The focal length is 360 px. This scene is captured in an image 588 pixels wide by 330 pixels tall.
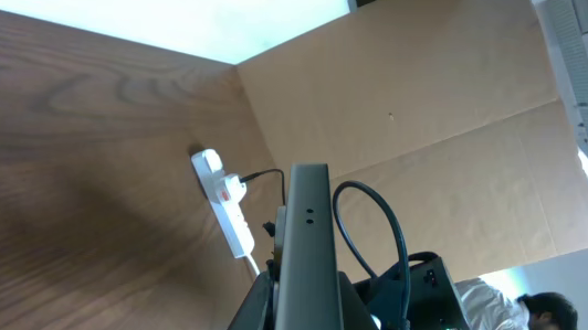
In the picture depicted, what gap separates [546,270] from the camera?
3339mm

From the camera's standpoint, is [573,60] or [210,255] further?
[573,60]

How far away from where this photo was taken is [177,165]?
60.1cm

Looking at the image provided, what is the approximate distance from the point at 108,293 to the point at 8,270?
0.104 meters

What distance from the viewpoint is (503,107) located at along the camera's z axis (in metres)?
0.891

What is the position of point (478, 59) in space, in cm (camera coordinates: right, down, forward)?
(46.6, -26.9, 88.2)

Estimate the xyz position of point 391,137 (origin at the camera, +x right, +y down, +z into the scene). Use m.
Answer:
(0.268, -0.076, 0.973)

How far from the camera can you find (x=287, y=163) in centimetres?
105.1

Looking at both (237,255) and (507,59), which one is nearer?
(237,255)

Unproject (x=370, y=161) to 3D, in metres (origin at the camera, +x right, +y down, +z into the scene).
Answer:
(0.215, -0.009, 0.997)

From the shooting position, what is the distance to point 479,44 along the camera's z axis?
87.5cm

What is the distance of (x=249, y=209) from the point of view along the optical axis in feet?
2.625

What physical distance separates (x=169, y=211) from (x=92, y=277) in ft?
0.550

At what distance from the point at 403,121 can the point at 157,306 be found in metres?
0.747

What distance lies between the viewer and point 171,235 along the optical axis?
0.524 m

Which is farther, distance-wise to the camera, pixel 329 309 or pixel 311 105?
pixel 311 105

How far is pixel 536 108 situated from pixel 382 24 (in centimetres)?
44.4

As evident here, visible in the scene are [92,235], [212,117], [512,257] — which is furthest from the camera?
[512,257]

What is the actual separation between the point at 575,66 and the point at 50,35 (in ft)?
11.784

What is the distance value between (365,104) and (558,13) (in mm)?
2903

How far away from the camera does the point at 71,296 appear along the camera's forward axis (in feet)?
1.161

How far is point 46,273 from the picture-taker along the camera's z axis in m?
0.340

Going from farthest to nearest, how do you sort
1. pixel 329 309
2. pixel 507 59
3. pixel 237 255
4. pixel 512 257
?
pixel 512 257, pixel 507 59, pixel 237 255, pixel 329 309
